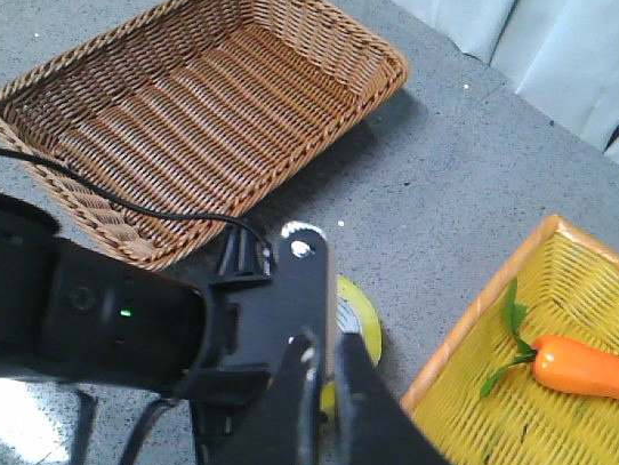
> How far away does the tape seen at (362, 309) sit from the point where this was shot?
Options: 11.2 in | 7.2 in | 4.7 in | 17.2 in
17.2 in
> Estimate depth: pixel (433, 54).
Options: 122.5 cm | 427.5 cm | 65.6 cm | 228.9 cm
65.6 cm
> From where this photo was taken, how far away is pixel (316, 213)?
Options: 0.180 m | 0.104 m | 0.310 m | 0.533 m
0.533 m
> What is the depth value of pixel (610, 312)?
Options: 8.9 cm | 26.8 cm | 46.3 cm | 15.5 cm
46.3 cm
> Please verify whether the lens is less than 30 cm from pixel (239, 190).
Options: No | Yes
No
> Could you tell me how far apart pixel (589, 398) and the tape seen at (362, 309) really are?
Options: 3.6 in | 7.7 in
7.7 in
